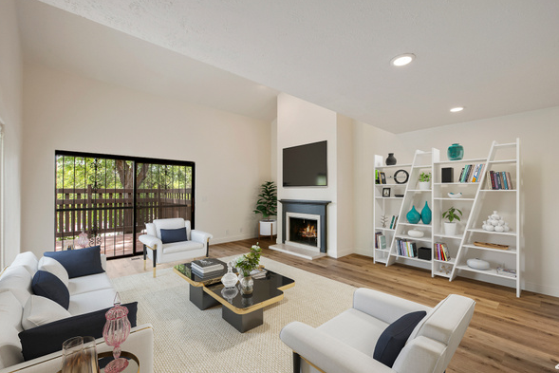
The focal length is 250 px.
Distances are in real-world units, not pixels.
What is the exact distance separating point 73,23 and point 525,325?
6.38 m

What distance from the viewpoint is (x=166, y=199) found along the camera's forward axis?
18.2ft

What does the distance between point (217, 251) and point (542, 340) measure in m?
4.89

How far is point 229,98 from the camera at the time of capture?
19.3 ft

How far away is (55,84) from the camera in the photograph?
4356mm

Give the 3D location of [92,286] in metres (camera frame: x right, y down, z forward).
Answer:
(-1.78, 0.96, 2.49)

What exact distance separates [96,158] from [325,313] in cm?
474

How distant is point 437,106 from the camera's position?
3056mm

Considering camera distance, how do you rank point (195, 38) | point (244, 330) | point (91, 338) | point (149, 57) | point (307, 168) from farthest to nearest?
point (307, 168) → point (149, 57) → point (244, 330) → point (195, 38) → point (91, 338)

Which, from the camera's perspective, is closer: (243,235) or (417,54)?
(417,54)

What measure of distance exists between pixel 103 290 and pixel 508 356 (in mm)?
3490

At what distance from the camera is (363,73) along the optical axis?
2.27 m

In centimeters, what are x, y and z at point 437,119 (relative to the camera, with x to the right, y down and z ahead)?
(227, -97, 357)

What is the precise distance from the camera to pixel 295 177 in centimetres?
569

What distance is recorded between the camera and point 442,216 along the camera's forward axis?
12.6 feet

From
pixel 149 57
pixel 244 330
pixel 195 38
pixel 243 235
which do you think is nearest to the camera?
pixel 195 38

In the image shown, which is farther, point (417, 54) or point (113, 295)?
point (113, 295)

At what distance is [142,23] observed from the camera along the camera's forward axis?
1.68 metres

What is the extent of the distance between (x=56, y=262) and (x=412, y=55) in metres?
3.57

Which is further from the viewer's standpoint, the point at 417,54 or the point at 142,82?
the point at 142,82

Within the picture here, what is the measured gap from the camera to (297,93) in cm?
279

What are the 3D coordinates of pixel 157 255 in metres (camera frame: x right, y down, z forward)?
(-1.81, 1.03, 3.83)

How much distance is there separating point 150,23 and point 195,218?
4632mm
